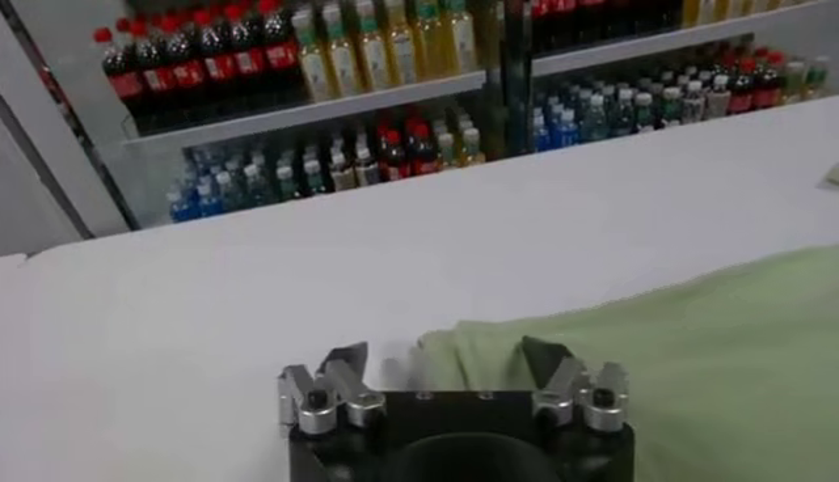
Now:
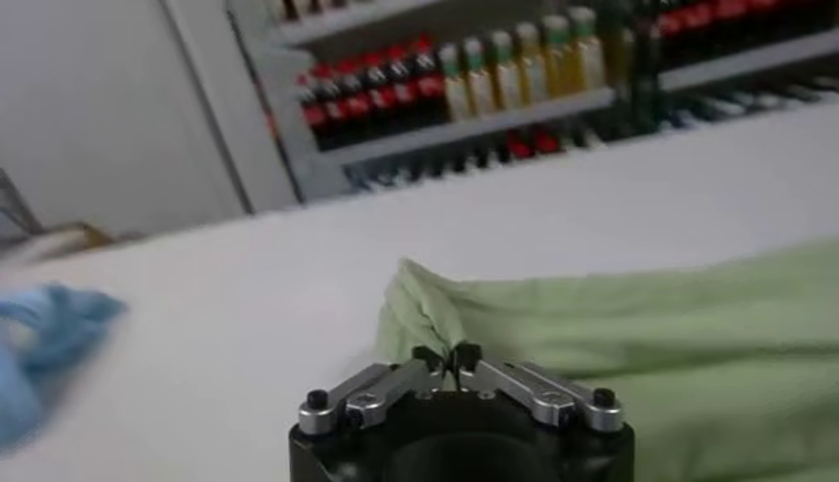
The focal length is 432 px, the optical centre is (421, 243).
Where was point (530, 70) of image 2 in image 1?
[397, 45]
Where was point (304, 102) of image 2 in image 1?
[111, 67]
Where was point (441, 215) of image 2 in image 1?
[266, 268]
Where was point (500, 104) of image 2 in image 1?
[365, 82]
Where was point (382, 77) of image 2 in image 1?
[218, 42]
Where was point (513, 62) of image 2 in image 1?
[378, 34]
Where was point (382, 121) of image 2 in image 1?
[220, 96]
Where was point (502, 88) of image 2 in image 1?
[367, 64]
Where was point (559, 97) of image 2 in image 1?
[430, 78]
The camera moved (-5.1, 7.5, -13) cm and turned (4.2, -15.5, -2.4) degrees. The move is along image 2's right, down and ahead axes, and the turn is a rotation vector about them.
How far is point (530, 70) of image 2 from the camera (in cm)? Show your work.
In image 1: (397, 45)
Lens distortion: small
Corrected for the turn = (397, 45) rotated by (-4.2, 15.5, 2.4) degrees = (522, 80)
Disparity in y = 80 - 70 = 10 px
Pixels from centre = 80 - 243 = -163 px
Depth = (focal length · move down - pixels from centre · move ahead) / disparity = (432 · 7.5 - (-163) · (-13)) / 10 = (3240 - 2119) / 10 = 1121 / 10 = 112.1 cm
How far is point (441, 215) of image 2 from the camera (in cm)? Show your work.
In image 1: (266, 268)
Lens distortion: small
Corrected for the turn = (266, 268) rotated by (-4.2, 15.5, 2.4) degrees = (387, 294)
Disparity in y = 294 - 215 = 79 px
Pixels from centre = 294 - 243 = 51 px
Depth = (focal length · move down - pixels from centre · move ahead) / disparity = (432 · 7.5 - 51 · (-13)) / 79 = (3240 - (-663)) / 79 = 3903 / 79 = 49.4 cm
